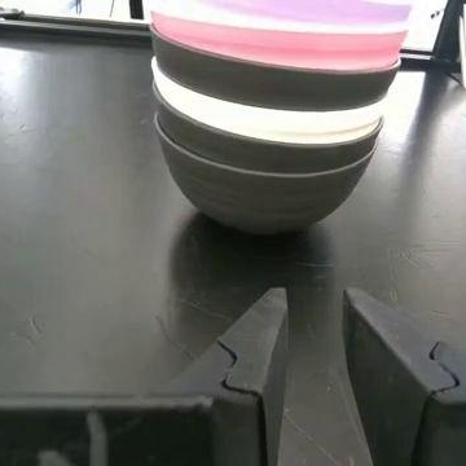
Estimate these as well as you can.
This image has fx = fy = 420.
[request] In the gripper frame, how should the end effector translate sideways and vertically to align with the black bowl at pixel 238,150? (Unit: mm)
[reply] It's 32 mm left and 22 mm up in the gripper's frame.
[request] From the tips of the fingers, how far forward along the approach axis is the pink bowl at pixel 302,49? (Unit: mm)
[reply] Close to 117 mm.
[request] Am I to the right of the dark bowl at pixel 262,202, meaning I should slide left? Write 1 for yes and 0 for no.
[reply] 1
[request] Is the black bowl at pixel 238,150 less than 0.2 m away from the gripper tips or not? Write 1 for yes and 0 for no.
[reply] 1
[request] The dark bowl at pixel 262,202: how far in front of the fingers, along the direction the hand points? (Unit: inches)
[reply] Looks like 5.6 in.
